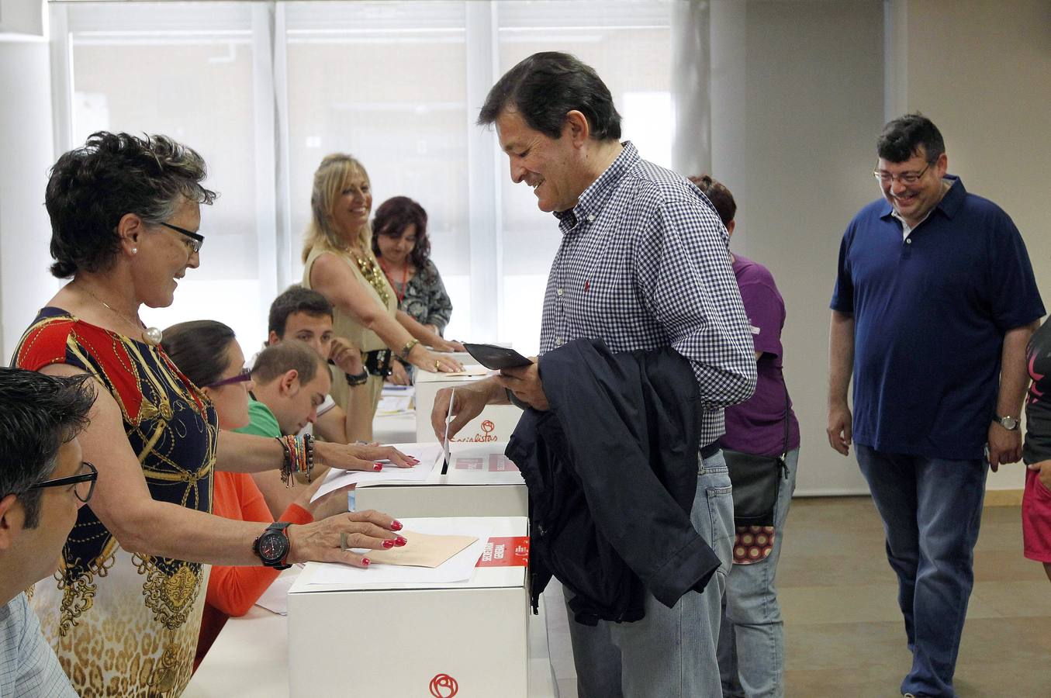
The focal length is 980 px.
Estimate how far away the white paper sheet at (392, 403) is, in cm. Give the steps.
Opposite edges: (377, 406), (412, 406)
Real size: about 13.4 cm
Size in pixels = 412 - 377 = 35 px
Distance = focal length * real size / size in pixels = 980 * 13.4 / 35 = 375.2 cm
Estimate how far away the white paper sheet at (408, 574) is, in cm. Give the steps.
Opposite edges: (306, 566), (477, 563)
Real size: about 20.4 cm
Size in pixels = sqrt((477 - 306)^2 + (566 - 563)^2) = 171 px
Distance = focal length * real size / size in pixels = 980 * 20.4 / 171 = 116.9 cm
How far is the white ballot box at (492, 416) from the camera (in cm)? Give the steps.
Opposite edges: (415, 409), (520, 410)
Real size: about 25.5 cm
Size in pixels = sqrt((520 - 415)^2 + (410 - 409)^2) = 105 px
Distance = focal length * real size / size in pixels = 980 * 25.5 / 105 = 238.0 cm
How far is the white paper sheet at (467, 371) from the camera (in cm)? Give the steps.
Opposite edges: (437, 374), (497, 372)
Real size: about 16.8 cm
Size in pixels = sqrt((497 - 437)^2 + (374 - 372)^2) = 60 px
Distance = focal length * real size / size in pixels = 980 * 16.8 / 60 = 274.4 cm
